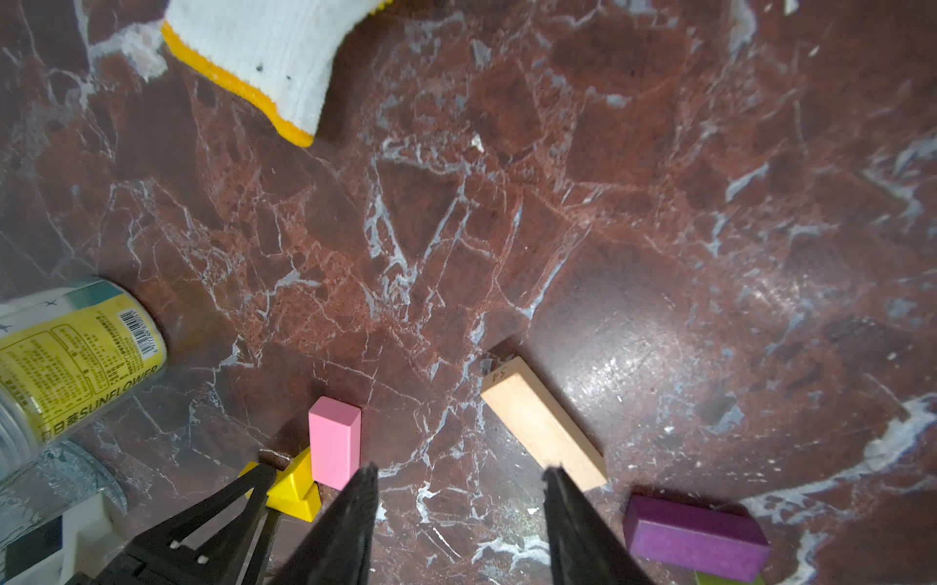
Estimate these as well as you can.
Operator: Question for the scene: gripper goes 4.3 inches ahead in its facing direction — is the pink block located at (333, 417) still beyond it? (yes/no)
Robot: no
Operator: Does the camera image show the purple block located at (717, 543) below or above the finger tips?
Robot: below
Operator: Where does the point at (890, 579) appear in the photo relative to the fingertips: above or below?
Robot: below
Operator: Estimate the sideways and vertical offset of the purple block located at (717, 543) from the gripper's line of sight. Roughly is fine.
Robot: right by 5 inches / down by 4 inches
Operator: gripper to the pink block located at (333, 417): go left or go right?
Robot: left
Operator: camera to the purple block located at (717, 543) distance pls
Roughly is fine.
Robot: about 7 inches
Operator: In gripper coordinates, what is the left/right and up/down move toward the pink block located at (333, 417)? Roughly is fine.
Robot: left by 3 inches / down by 3 inches
